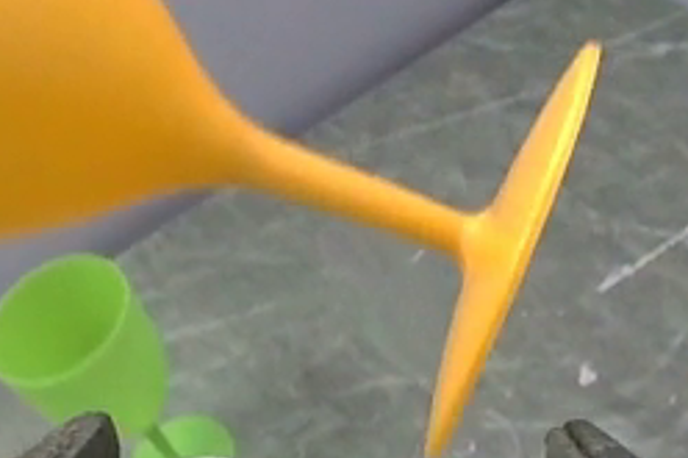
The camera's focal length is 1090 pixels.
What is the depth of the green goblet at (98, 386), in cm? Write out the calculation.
True size ≈ 7.0 cm
Edges: (52, 417), (163, 344)
Size in the image = √((163 − 52)² + (417 − 344)²) = 133 px
Distance = focal length × true size ÷ size in the image = 1090 × 7.0 ÷ 133 = 57.4 cm
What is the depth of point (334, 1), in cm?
84.7
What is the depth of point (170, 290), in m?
0.797
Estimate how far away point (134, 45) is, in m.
0.176
